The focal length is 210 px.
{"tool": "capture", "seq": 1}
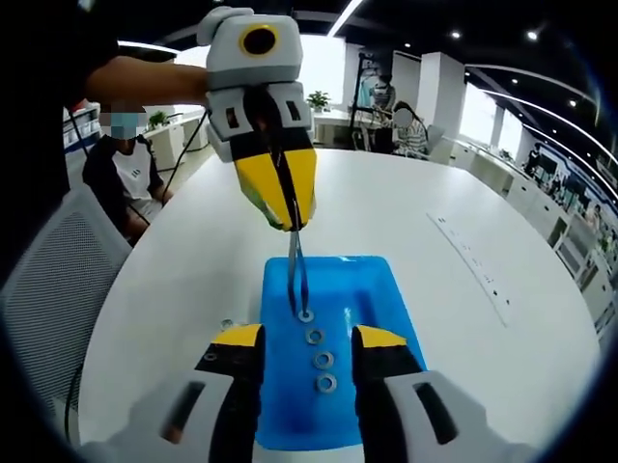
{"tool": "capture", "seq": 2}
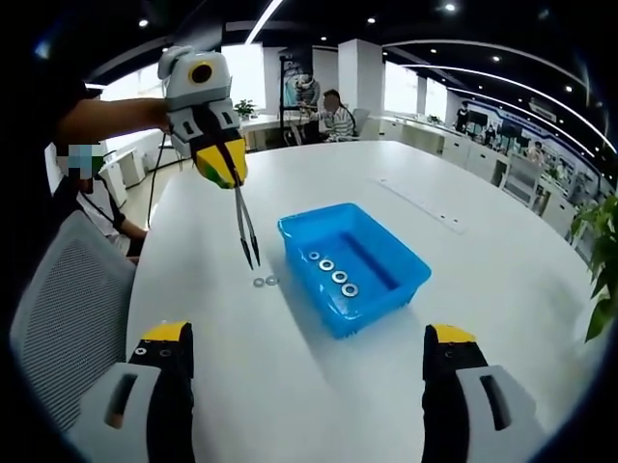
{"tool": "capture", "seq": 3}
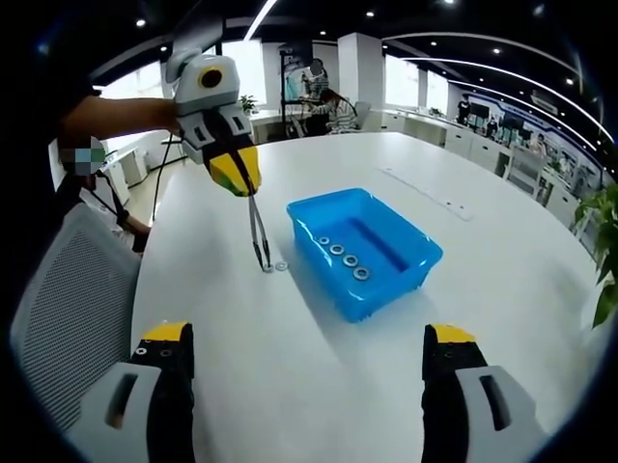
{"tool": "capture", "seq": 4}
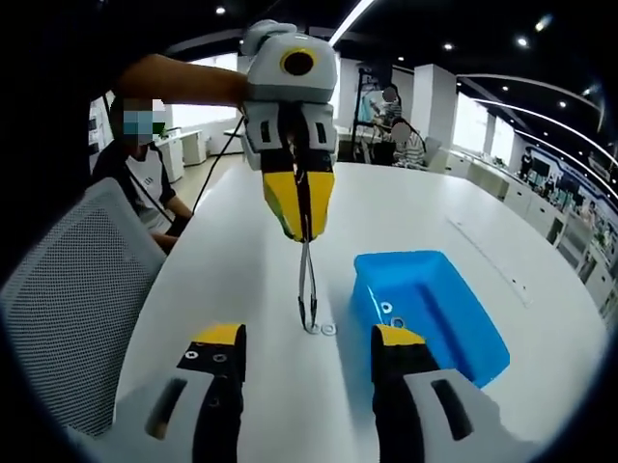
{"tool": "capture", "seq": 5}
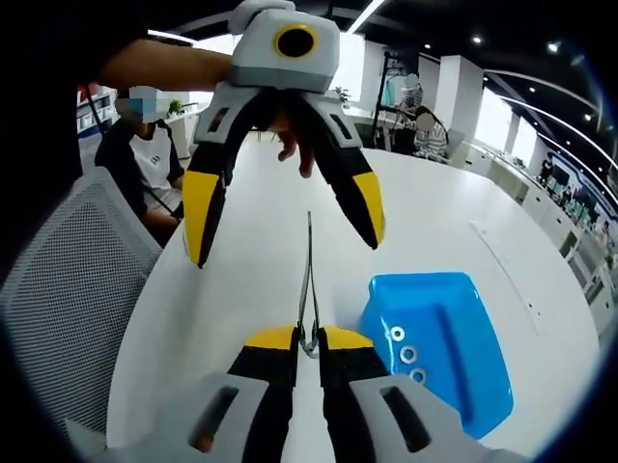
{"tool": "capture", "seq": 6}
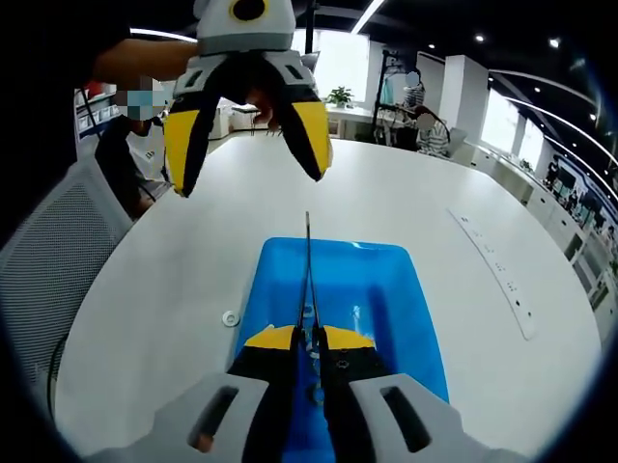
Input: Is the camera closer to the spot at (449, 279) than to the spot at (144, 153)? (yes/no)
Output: Yes.
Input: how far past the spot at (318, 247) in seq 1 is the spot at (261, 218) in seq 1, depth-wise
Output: Around 5.0 cm, I think.
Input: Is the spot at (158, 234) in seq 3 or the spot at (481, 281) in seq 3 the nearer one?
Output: The spot at (481, 281) in seq 3.
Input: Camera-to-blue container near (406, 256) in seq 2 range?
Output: Maybe 21.9 cm.
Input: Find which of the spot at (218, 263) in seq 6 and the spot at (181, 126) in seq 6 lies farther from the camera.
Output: That would be the spot at (218, 263) in seq 6.
